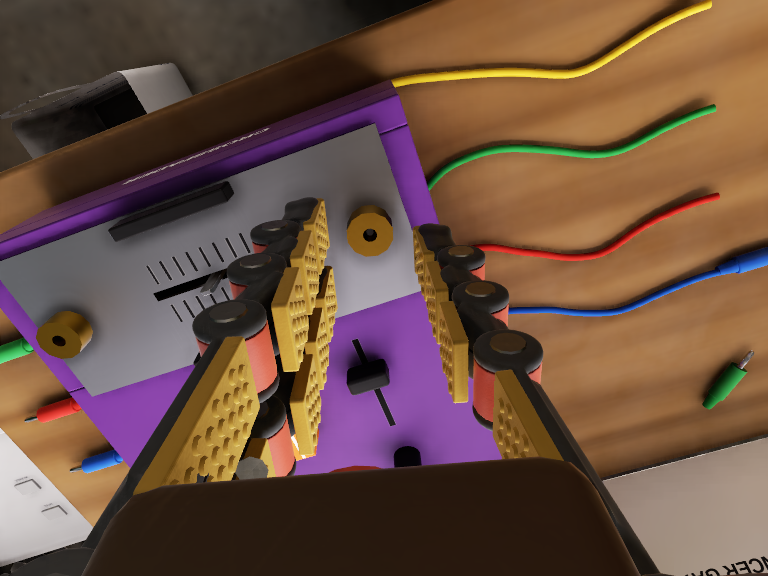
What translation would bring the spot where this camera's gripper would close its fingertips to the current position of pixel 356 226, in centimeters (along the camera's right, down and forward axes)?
(-0.7, -2.0, 3.2)

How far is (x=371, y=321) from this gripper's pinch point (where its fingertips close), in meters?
0.07

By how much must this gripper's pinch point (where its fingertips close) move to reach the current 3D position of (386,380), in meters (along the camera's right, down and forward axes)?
(0.005, 0.048, 0.070)

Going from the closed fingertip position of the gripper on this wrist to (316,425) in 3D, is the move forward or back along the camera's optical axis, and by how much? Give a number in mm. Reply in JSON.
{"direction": "back", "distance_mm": 38}

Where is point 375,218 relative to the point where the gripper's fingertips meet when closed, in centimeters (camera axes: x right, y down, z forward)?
(0.0, -2.3, 3.0)

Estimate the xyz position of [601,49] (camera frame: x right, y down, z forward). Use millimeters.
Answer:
(109, -119, 253)

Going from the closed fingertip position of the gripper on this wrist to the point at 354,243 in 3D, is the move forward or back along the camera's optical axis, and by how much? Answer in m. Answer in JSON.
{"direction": "forward", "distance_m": 0.035}

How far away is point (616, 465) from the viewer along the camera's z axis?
386mm

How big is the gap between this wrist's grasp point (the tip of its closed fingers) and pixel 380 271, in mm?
55

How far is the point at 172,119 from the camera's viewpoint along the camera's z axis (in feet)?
0.85

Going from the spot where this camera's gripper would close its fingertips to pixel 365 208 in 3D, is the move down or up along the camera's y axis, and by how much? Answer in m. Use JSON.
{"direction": "up", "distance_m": 0.028}

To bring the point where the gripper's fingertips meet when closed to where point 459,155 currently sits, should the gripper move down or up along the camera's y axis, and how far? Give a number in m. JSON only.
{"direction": "up", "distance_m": 0.068}

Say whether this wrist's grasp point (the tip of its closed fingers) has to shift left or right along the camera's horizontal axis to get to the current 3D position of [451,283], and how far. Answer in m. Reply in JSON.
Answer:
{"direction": "right", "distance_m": 0.022}

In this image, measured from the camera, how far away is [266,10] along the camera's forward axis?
100.6 cm

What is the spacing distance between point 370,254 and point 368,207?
1.9cm

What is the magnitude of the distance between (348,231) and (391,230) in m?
0.02

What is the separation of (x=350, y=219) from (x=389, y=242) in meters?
0.02

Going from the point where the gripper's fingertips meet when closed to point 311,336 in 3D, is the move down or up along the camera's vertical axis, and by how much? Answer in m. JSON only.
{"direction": "down", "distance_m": 0.018}

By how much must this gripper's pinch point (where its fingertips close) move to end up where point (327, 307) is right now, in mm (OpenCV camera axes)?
(-16, 11, 2)

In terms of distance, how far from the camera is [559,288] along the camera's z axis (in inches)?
12.35
